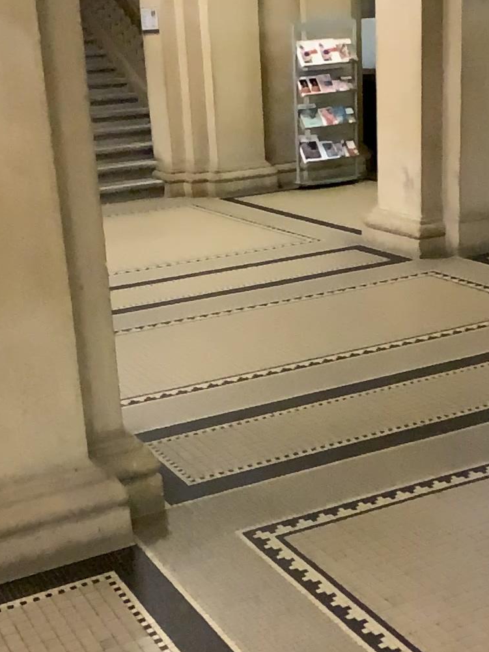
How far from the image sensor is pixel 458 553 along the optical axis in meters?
3.16

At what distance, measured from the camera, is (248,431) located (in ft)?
13.8

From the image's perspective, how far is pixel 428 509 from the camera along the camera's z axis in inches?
137

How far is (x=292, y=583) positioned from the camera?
120 inches

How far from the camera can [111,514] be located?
3293 mm

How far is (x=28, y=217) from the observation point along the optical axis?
307 cm

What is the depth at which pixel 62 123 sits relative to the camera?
3.05 m

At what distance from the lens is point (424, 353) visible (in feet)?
16.3

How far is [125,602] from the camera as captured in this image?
3.02 metres
